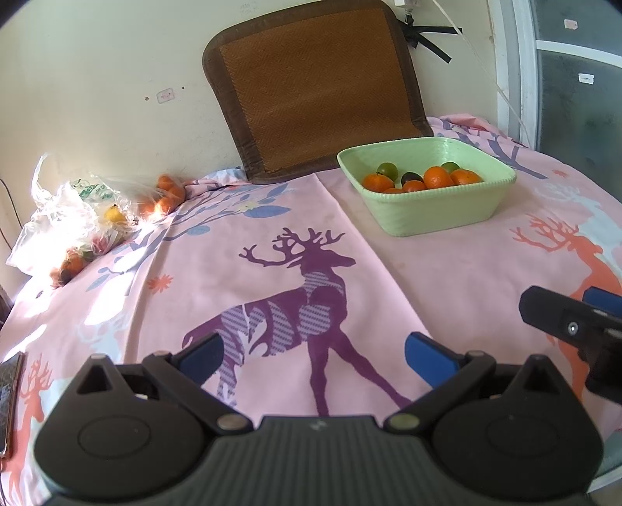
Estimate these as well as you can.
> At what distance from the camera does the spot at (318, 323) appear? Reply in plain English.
From the lens, the spot at (318, 323) is about 203 millimetres away.
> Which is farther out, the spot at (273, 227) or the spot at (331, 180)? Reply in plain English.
Of the spot at (273, 227) and the spot at (331, 180), the one sitting further away is the spot at (331, 180).
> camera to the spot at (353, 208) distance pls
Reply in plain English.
The camera sees the spot at (353, 208) at a depth of 323 millimetres.
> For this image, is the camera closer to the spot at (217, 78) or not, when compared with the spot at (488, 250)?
nope
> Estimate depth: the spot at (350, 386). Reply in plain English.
The spot at (350, 386) has a depth from the camera of 163 millimetres.
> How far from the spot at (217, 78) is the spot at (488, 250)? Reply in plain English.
Measured in 3D, the distance from the spot at (488, 250) to the spot at (217, 78) is 495 millimetres.
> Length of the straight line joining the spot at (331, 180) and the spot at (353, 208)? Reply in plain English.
Straight-line distance, the spot at (331, 180) to the spot at (353, 208): 103 millimetres.
